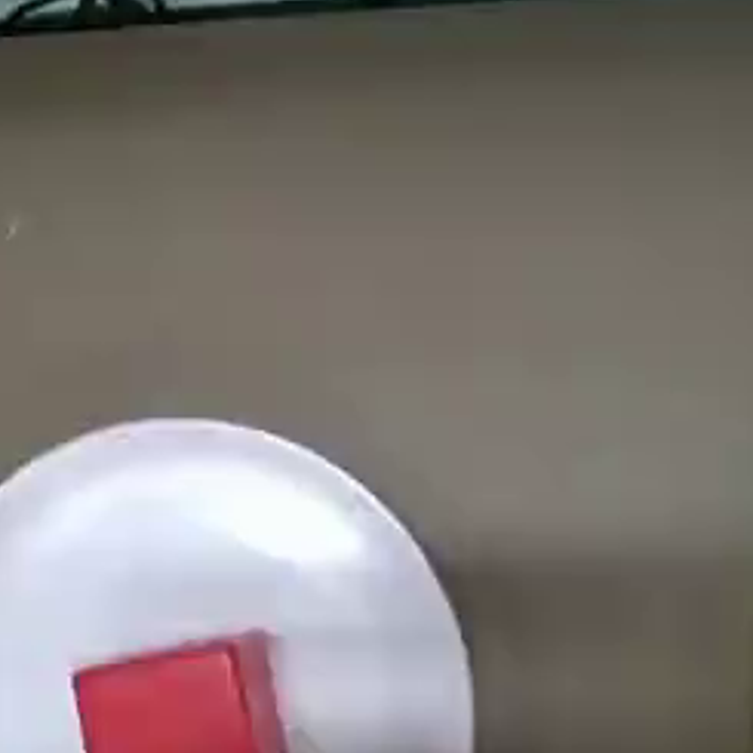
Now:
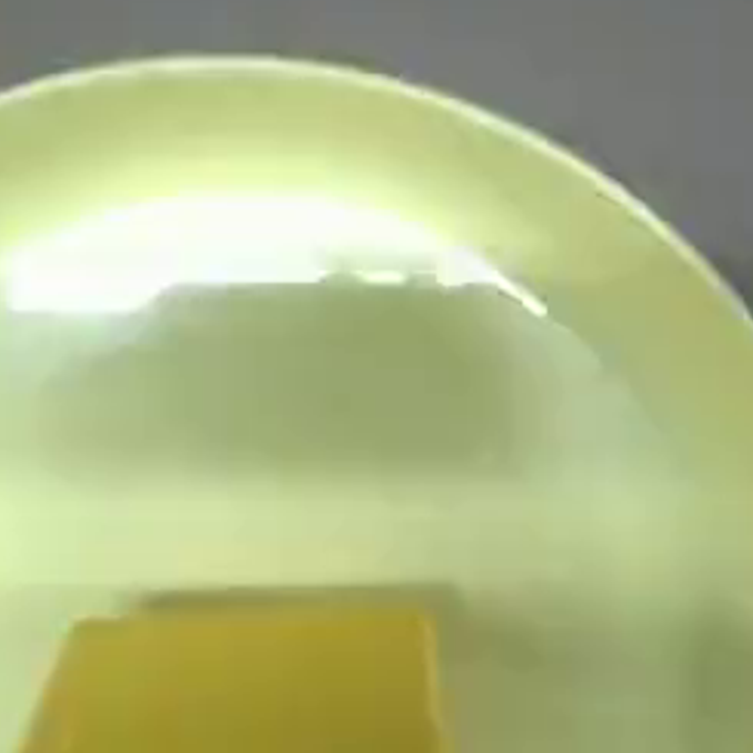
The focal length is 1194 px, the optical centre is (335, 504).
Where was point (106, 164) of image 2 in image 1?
out of view
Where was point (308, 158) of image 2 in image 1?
out of view
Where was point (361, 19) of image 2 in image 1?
out of view
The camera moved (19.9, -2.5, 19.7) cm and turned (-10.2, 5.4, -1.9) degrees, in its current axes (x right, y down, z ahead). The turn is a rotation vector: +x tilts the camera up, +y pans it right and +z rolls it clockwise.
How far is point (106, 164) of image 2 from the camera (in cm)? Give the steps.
Match in image 1: out of view, so can't triangulate
Estimated depth: about 16.4 cm
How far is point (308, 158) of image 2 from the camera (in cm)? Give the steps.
Match in image 1: out of view, so can't triangulate
Estimated depth: about 16.4 cm
